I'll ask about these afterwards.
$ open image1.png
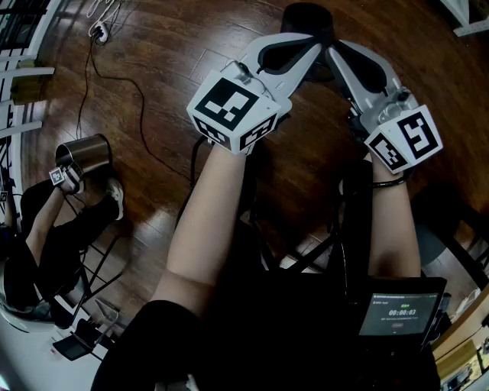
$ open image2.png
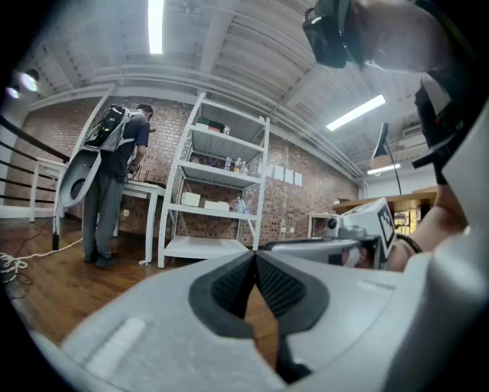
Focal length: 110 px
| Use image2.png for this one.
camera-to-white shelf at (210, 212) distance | 1.04 metres. |
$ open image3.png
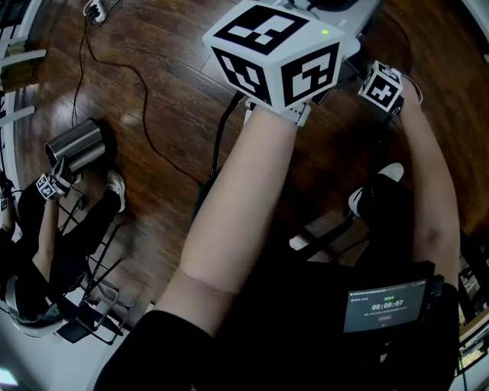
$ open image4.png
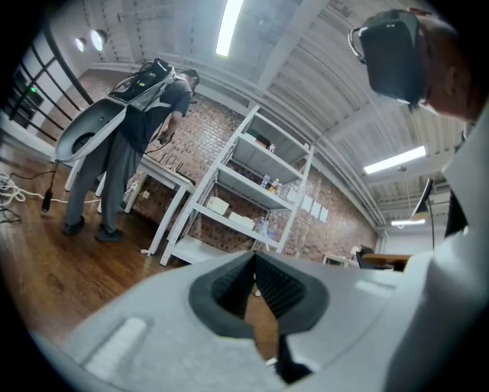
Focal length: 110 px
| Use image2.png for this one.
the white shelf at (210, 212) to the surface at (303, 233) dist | 2.10 metres. |
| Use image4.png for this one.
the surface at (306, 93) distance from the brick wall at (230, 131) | 1.51 metres. |
